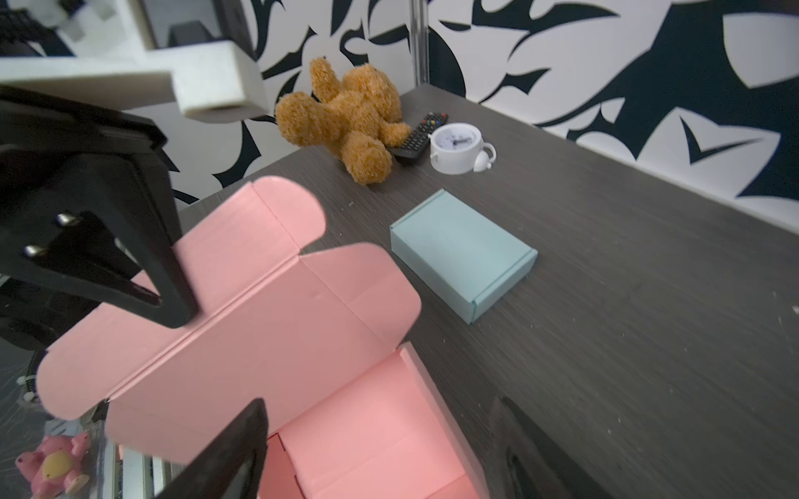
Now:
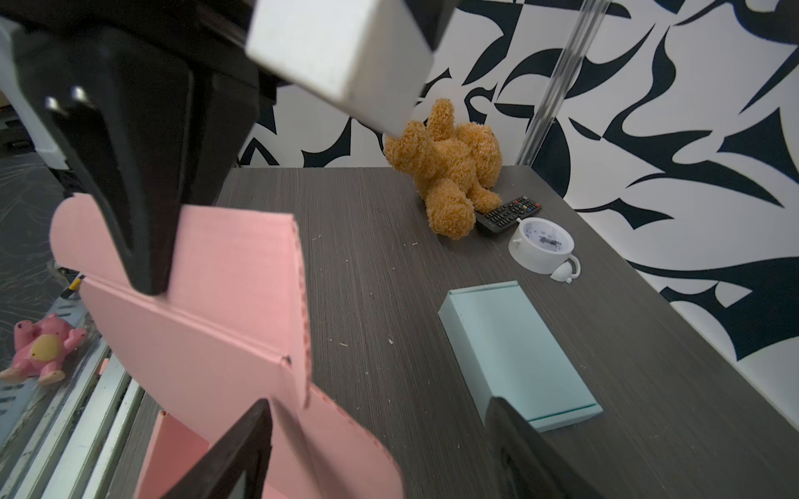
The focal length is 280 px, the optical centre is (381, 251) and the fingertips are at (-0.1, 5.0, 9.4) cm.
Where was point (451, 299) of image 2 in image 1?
[394, 232]
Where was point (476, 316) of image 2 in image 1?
[420, 235]
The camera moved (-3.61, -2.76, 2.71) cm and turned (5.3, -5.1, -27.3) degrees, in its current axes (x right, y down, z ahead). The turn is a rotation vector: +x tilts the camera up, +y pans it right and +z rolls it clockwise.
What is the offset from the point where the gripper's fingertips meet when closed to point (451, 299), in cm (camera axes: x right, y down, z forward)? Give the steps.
In image 1: (394, 232)
Lens distortion: small
With the camera's turn undone = (394, 232) rotated by (-5.3, 5.1, 27.3) degrees = (419, 271)
Disparity in x = 419 − 451 = -32 px
Pixels from centre = 419 − 381 = 38 px
Depth = (focal length × move right − pixels from centre × move ahead) ÷ disparity = (280 × (-3.61) − 38 × 2.71) ÷ (-32) = (-1010.8 − 102.98) ÷ (-32) = -1113.78 ÷ (-32) = 34.8 cm
Right of the camera ≈ 8.7 cm
Down from the camera ≈ 5.6 cm
Offset = (right, down, depth) − fingertips = (8.7, 5.6, 34.8) − (-0.1, 5.0, 9.4) = (8.8, 0.6, 25.4) cm
Between the fingers? no
